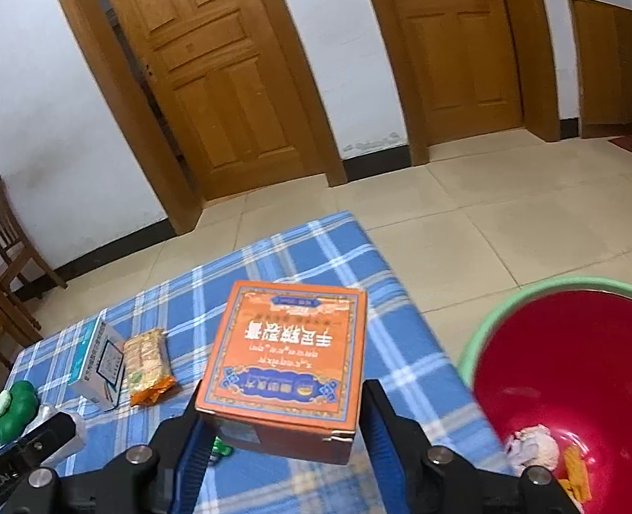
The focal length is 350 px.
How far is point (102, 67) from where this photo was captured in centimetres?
131.8

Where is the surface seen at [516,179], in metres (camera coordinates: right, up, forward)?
(0.940, 0.384, 1.432)

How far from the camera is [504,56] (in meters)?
1.632

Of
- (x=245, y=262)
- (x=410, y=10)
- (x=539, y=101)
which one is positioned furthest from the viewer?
(x=539, y=101)

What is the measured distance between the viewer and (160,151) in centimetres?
174.3

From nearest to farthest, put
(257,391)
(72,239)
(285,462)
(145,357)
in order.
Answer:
(257,391) → (285,462) → (145,357) → (72,239)

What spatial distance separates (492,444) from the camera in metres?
0.167

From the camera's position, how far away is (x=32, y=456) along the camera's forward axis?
0.386 feet

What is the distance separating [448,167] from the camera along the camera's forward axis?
1.668 metres

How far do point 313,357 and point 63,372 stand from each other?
16.41 inches

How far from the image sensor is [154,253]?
6.107ft

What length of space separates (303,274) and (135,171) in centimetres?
170.3

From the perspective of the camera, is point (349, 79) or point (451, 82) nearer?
point (349, 79)

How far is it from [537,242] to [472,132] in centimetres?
107.7

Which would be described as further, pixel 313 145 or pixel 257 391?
pixel 313 145

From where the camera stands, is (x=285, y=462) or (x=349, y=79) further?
(x=349, y=79)

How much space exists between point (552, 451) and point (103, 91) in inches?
80.08

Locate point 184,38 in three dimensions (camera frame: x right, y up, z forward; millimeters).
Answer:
(-673, 1215, 1545)

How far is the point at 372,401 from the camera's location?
97mm

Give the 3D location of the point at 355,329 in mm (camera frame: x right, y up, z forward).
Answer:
(11, -21, 99)

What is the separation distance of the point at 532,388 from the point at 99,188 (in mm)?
2092

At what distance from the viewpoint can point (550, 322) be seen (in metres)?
0.288

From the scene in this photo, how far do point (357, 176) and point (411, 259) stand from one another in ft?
2.396
